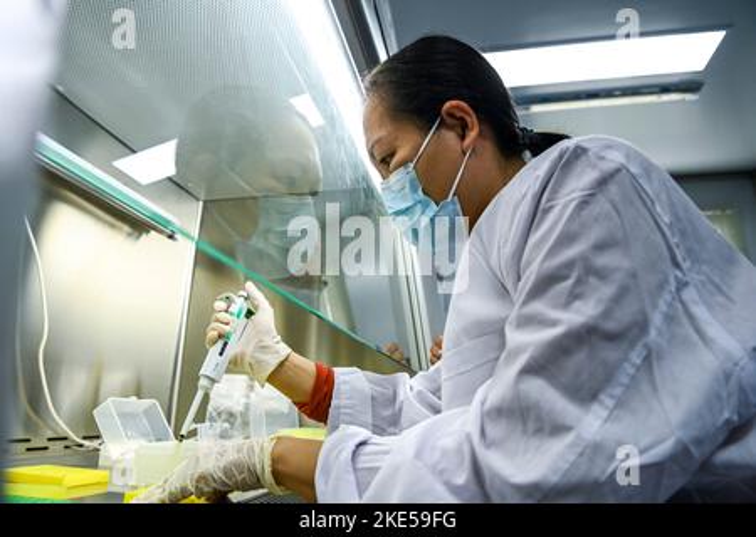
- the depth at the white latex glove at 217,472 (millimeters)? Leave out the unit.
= 557
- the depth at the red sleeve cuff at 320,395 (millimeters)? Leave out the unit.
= 843
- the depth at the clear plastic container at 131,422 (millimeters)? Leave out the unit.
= 766
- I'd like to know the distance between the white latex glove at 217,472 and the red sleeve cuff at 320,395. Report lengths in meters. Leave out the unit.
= 0.296
